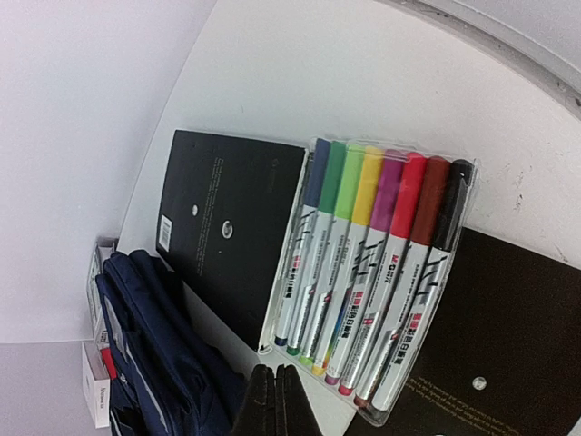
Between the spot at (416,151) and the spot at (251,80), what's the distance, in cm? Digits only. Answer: 17.6
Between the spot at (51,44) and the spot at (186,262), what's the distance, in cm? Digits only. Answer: 37.2
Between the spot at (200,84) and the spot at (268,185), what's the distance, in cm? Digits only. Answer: 20.9
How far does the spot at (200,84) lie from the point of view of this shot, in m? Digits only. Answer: 0.342
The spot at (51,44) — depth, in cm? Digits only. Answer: 30.9
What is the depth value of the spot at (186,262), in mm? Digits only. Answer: 298
